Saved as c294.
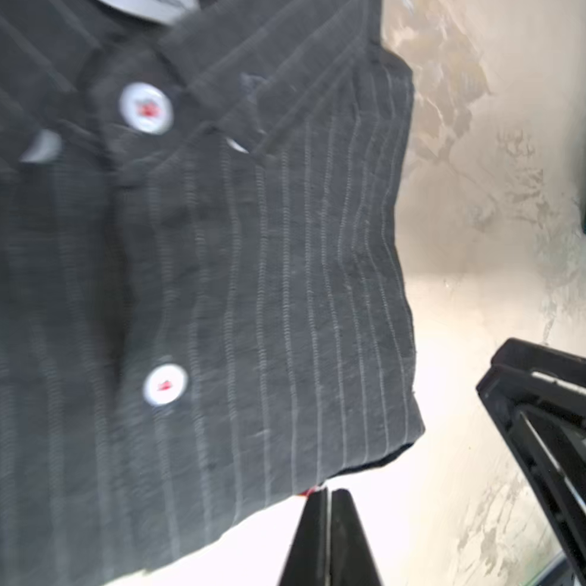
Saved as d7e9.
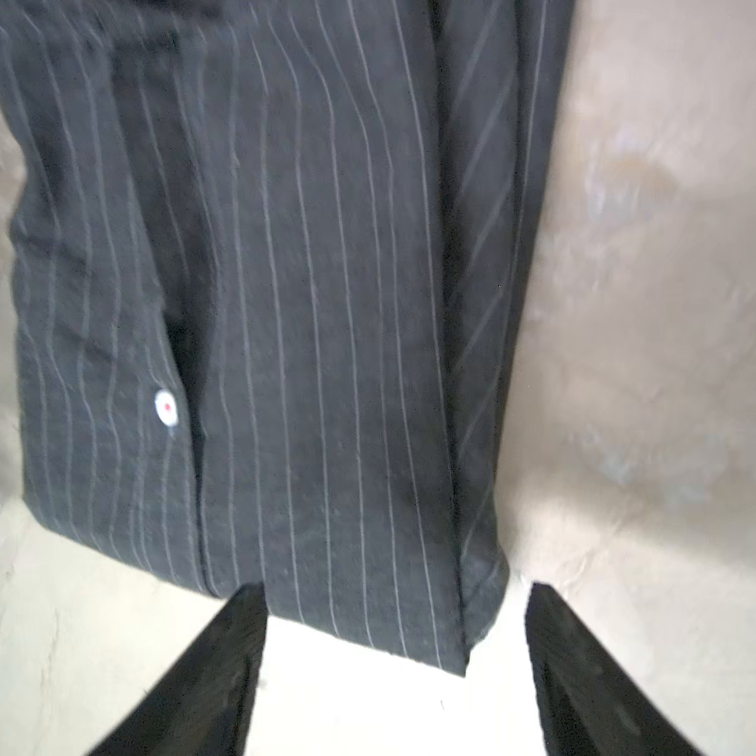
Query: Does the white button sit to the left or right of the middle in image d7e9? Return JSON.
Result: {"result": "left"}
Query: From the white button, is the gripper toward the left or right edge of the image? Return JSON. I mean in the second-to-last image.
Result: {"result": "right"}
